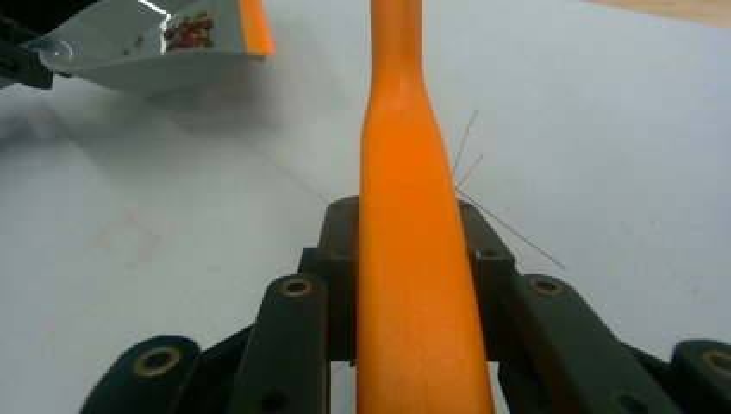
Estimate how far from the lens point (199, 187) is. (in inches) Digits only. 10.0
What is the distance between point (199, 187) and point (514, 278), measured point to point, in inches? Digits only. 9.1
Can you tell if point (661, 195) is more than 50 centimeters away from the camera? no
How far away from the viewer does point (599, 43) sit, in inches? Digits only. 11.4
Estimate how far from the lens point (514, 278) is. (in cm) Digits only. 7.5
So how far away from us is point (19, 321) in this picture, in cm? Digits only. 21.0
